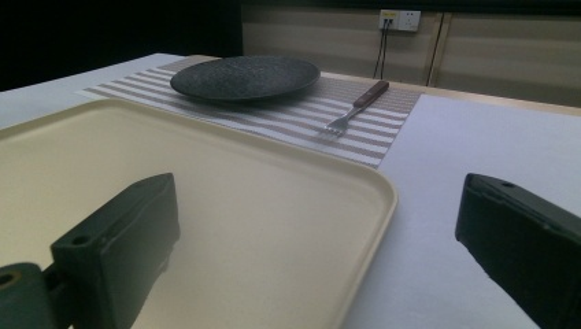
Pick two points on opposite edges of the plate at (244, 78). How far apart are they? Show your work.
True span ≈ 20.1 cm
Edges: (171, 78), (317, 78)
Span in the image = 317 - 171 = 146 px
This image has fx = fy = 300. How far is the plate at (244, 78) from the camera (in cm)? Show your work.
Distance = focal length × true span / span in the image = 300 × 20.1 / 146 = 41.3 cm
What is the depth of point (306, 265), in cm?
16.5
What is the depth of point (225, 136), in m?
0.292
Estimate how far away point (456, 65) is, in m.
1.338
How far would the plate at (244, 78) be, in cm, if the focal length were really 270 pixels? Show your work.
Distance = focal length × true span / span in the image = 270 × 20.1 / 146 = 37.2 cm
